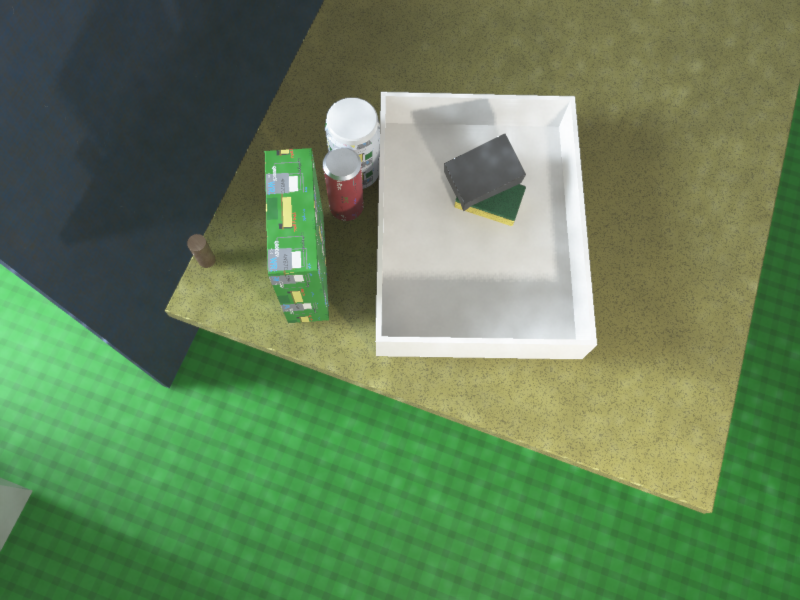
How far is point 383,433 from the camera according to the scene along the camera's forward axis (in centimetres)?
189.1

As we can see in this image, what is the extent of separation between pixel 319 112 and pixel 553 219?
419mm

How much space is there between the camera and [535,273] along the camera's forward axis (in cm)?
105.9

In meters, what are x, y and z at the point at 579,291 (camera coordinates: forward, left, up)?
(1.012, -0.260, 0.012)

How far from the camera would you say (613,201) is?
3.634 ft

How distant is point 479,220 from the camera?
1.087 meters

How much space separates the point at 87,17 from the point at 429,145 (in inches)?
22.06

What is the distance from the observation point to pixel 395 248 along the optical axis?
1067 mm

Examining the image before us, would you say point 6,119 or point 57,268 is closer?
point 6,119

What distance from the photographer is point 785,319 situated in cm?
203.2

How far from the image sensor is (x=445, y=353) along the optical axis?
0.996 m

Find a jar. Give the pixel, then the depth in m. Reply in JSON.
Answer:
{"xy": [356, 134], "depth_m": 0.973}

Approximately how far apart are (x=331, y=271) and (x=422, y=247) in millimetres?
144

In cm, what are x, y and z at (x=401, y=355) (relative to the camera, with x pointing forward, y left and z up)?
(100.8, -0.2, -8.0)

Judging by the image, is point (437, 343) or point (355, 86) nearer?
point (437, 343)

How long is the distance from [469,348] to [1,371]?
5.026 feet

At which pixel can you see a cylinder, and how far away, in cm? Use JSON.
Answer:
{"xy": [201, 250], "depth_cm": 99.6}

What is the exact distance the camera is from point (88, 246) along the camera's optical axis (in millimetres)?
1289

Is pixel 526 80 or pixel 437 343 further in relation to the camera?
pixel 526 80
